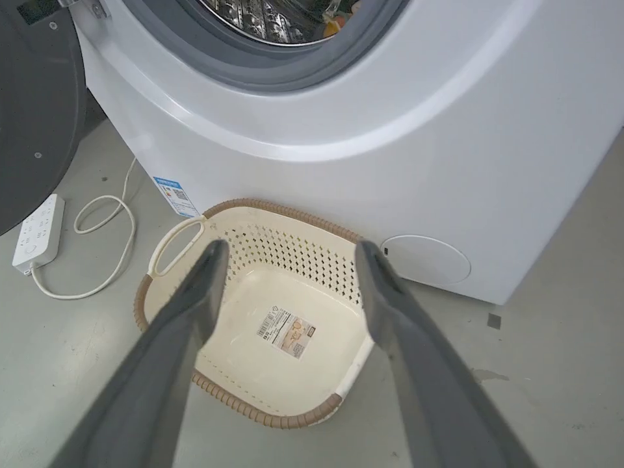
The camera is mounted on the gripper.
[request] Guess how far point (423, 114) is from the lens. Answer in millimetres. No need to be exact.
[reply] 285 mm
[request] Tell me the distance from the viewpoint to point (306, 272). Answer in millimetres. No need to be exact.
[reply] 526 mm
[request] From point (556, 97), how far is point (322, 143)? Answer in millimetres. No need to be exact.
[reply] 208 mm
